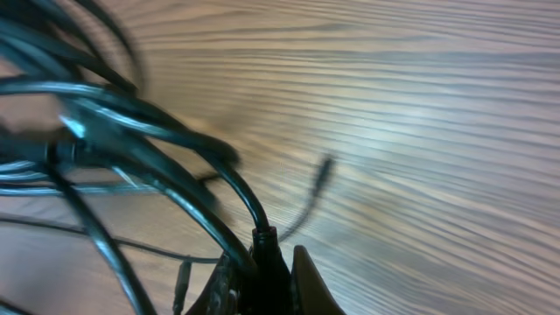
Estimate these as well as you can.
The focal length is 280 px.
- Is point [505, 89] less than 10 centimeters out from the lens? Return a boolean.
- False
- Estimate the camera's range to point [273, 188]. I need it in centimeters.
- 26.8 centimeters.
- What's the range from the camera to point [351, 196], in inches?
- 9.6 inches.
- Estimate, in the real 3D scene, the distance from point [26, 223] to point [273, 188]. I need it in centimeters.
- 35.9 centimeters.
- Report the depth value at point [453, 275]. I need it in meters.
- 0.216 meters.
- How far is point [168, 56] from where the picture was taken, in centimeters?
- 31.6 centimeters.
